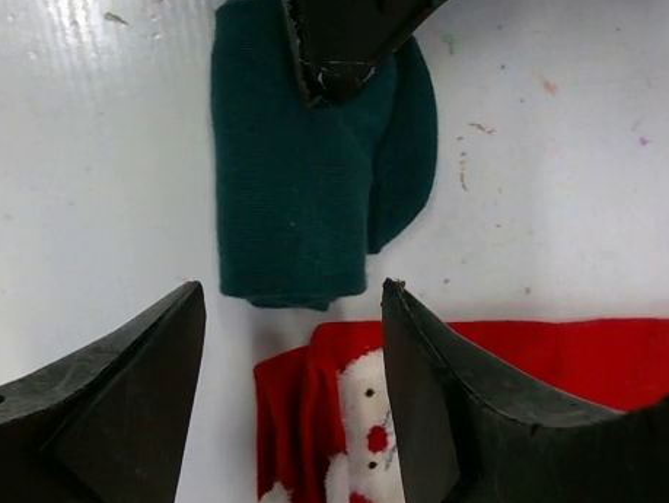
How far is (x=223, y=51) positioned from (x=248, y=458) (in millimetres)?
146

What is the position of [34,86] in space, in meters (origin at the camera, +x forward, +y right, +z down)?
(0.175, -0.095, -0.052)

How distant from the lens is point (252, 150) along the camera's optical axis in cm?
15.8

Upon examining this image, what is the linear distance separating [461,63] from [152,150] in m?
0.107

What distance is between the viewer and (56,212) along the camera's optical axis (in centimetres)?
18.5

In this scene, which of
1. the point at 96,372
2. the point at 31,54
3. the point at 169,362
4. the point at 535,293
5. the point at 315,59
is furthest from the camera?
the point at 535,293

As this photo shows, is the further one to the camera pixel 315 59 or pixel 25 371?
pixel 25 371

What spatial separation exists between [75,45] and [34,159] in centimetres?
3.9

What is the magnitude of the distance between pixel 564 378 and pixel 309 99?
5.49 inches

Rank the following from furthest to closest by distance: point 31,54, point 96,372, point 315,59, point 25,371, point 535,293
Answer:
point 535,293 > point 25,371 > point 31,54 > point 315,59 > point 96,372

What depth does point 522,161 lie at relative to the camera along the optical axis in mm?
204

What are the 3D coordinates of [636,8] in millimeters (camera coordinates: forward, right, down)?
(196, 104, -84)

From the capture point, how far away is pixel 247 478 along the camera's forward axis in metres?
0.218

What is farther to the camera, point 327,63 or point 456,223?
point 456,223

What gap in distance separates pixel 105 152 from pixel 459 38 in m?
0.123

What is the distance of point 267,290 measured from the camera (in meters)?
0.160

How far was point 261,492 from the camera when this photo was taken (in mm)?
206

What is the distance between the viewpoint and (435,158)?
0.188m

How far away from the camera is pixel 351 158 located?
165 mm

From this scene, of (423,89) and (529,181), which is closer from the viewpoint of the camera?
(423,89)

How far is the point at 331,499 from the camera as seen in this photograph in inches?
7.34

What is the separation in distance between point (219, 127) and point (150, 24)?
0.153 ft

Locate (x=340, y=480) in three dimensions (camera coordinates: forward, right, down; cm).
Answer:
(18.9, 0.2, 7.4)
